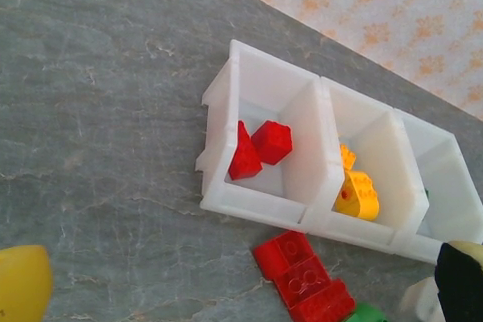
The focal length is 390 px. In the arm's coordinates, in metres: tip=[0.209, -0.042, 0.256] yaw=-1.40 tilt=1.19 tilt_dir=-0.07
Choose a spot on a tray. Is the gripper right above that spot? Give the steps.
Tray: pixel (261, 207)
Spot straight below the gripper: below the image
Error right in the image ≈ 0.143 m
Error up in the image ≈ 0.139 m
Image right, in the arm's axes = (cos(yaw), sin(yaw)) = (cos(-1.40), sin(-1.40)) = (0.170, -0.985)
Image up, in the arm's axes = (-sin(yaw), cos(yaw)) = (0.985, 0.170)
Move = error right × image right + error up × image up = 0.143 × (0.170, -0.985) + 0.139 × (0.985, 0.170) = (0.161, -0.117) m
Target = tip + move = (0.209, -0.042) + (0.161, -0.117) = (0.370, -0.159) m
Length of the move = √(0.161² + (-0.117)²) = 0.199 m
Lined up (within 0.02 m)? 0.199 ≥ 0.02, so no
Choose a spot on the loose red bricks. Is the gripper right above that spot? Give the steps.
Loose red bricks: pixel (306, 282)
Spot straight below the gripper: below the image
Error right in the image ≈ 0.200 m
Error up in the image ≈ 0.080 m
Image right, in the arm's axes = (cos(yaw), sin(yaw)) = (cos(-1.40), sin(-1.40)) = (0.170, -0.985)
Image up, in the arm's axes = (-sin(yaw), cos(yaw)) = (0.985, 0.170)
Move = error right × image right + error up × image up = 0.200 × (0.170, -0.985) + 0.080 × (0.985, 0.170) = (0.113, -0.183) m
Target = tip + move = (0.209, -0.042) + (0.113, -0.183) = (0.322, -0.225) m
Length of the move = √(0.113² + (-0.183)²) = 0.215 m
Lined up (within 0.02 m)? 0.215 ≥ 0.02, so no
